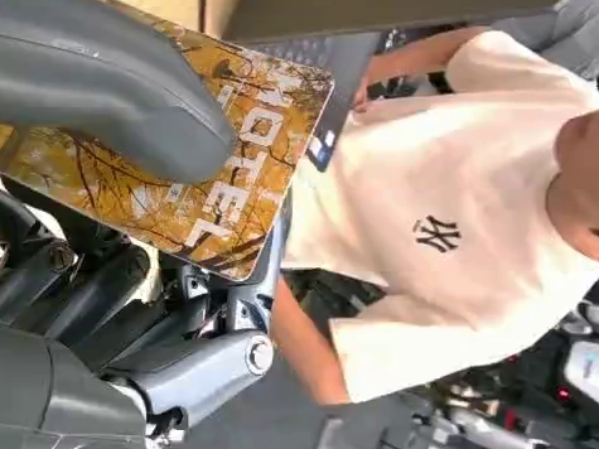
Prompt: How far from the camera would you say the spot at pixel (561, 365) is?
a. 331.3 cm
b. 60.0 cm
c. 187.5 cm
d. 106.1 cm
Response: c

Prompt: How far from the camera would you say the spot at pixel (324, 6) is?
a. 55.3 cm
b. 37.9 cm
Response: b

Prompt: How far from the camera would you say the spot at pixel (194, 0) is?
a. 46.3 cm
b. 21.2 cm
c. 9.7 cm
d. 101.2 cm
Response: a

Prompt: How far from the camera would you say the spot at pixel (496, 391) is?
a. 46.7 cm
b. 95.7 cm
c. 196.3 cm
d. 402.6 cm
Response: c

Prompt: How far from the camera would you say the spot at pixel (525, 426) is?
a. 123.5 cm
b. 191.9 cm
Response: b

